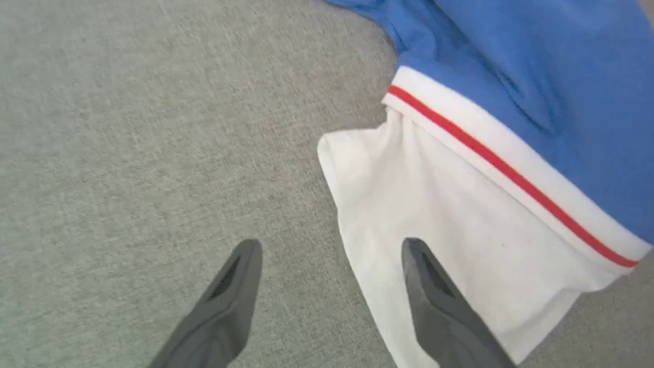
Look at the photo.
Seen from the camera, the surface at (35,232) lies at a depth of 144 mm.
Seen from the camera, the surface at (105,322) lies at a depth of 138 mm.
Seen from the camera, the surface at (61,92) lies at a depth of 164 mm.
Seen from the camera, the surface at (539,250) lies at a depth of 152 mm.
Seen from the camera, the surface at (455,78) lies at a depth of 154 mm.
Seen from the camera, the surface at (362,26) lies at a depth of 189 mm.
